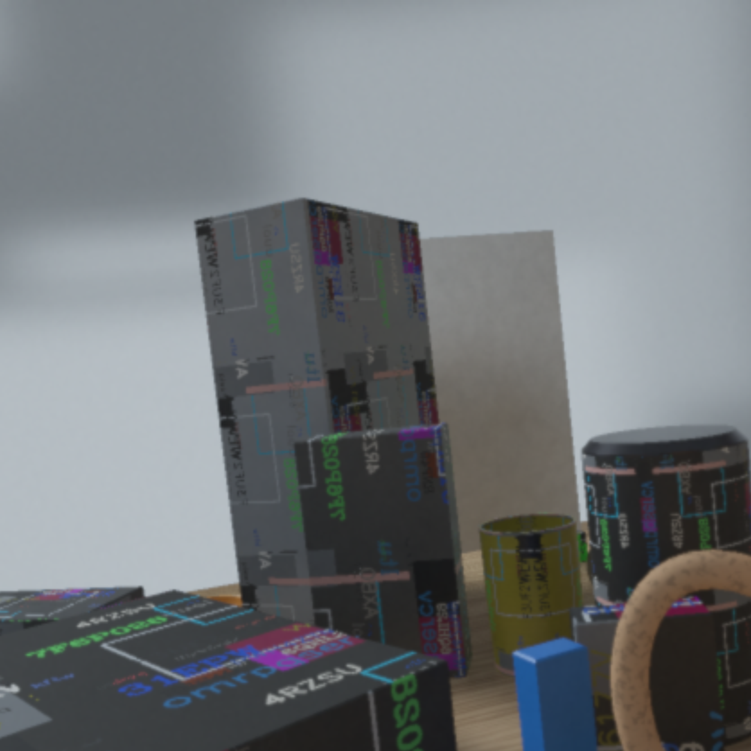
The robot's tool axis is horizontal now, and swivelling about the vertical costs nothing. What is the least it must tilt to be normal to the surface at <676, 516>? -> Around 0 deg.
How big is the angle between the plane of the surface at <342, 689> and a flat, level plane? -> Around 0 deg.
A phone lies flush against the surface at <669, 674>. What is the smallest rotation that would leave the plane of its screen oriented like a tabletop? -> Around 90 deg.
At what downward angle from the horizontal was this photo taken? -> Around 1 deg.
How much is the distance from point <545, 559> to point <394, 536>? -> Around 7.6 centimeters.
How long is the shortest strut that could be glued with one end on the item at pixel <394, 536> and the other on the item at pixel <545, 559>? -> Around 1.2 centimeters.
